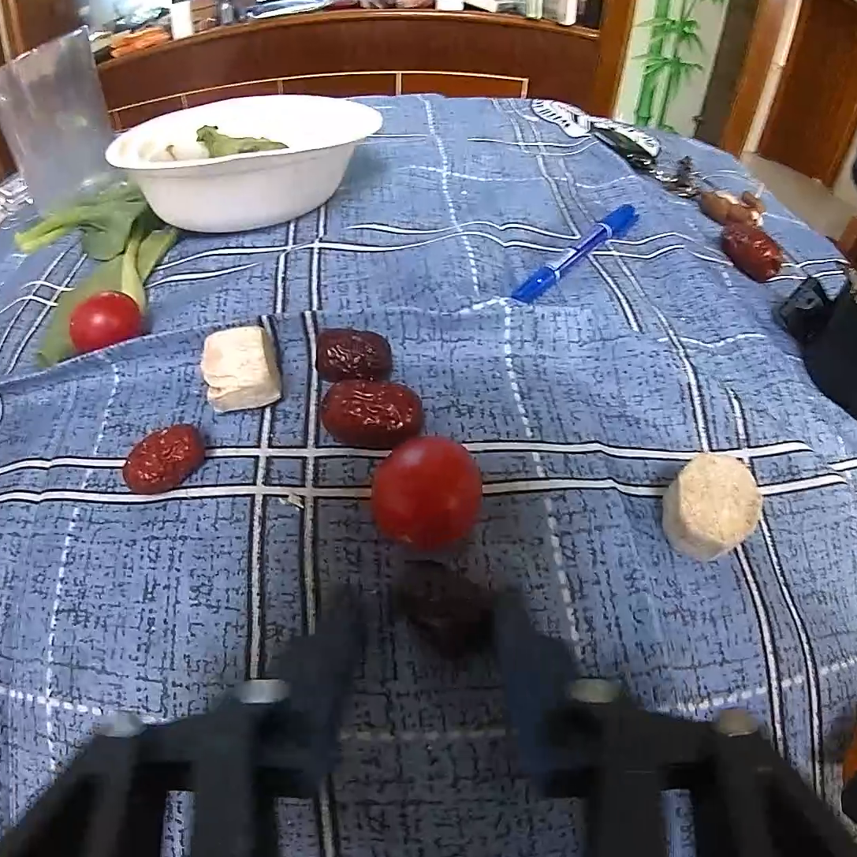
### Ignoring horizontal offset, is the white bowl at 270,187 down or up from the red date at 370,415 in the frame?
up

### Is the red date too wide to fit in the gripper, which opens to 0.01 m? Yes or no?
yes

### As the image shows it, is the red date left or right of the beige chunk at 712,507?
left

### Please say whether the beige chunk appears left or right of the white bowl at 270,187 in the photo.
right

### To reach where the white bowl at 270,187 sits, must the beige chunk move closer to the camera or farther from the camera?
farther

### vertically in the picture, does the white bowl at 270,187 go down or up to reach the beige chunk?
down

